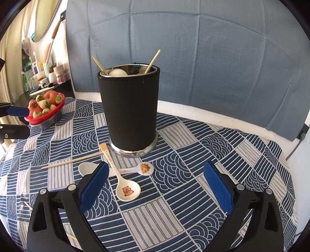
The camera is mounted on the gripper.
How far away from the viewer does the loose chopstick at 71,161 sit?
Around 20.9 centimeters

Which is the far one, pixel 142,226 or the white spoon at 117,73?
The white spoon at 117,73

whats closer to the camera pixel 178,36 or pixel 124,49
Pixel 178,36

